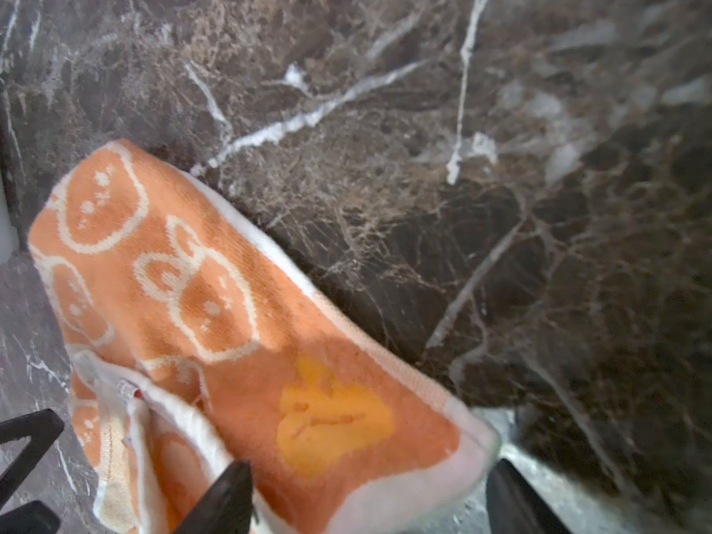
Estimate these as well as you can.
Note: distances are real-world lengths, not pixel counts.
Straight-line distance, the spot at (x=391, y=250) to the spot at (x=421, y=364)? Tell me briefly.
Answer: roughly 0.035m
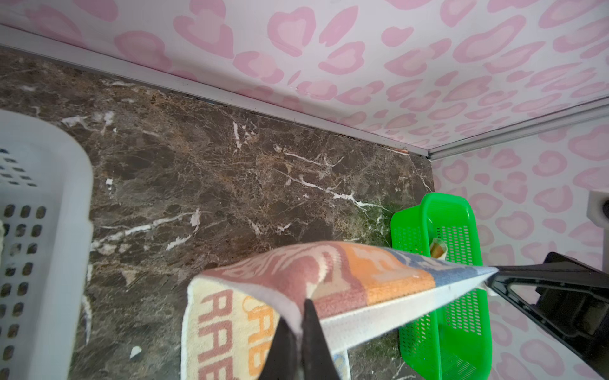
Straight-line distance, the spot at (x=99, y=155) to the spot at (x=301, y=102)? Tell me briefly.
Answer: roughly 0.299m
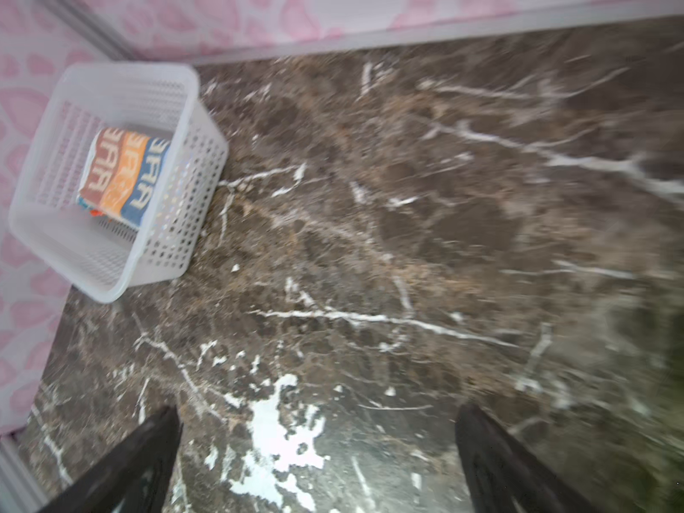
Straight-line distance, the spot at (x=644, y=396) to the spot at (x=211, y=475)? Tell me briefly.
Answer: roughly 0.407m
